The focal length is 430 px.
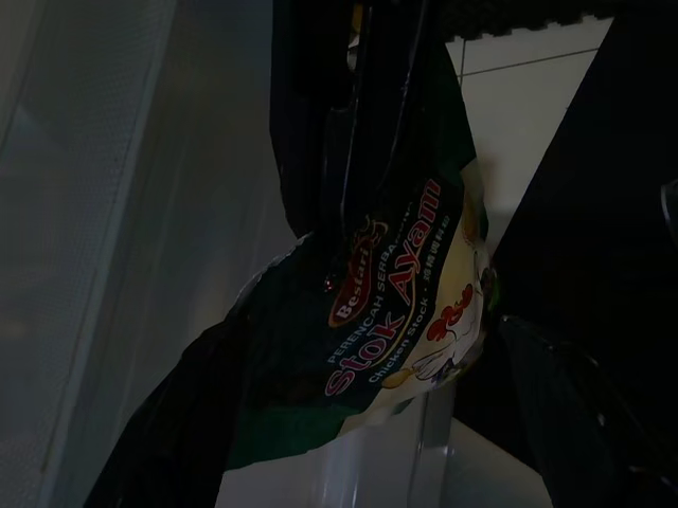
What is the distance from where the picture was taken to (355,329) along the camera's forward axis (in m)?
0.129

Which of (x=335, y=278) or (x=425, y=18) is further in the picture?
(x=335, y=278)

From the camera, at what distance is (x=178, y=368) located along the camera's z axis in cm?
8.5

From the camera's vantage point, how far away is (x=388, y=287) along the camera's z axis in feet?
0.476

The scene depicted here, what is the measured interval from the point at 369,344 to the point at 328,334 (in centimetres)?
1.7

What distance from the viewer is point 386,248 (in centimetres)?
13.8

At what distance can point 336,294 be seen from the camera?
0.405 ft

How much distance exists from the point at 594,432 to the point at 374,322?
0.228 ft

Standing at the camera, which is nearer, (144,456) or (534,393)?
(144,456)

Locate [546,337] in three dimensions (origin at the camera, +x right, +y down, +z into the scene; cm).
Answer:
(4.7, 1.9, 9.5)

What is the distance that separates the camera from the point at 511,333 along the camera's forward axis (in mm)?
117

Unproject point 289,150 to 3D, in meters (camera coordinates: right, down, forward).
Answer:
(-0.011, -0.023, 0.094)

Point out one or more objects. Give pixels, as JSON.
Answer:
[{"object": "dark chicken stock packet", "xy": [392, 307]}, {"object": "pale wall", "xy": [116, 211]}]

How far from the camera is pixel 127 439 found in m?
0.070

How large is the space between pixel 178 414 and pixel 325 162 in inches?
2.28

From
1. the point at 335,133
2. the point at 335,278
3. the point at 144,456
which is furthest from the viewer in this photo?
the point at 335,278

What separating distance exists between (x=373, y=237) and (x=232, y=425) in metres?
0.065

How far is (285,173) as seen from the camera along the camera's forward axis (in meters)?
0.098
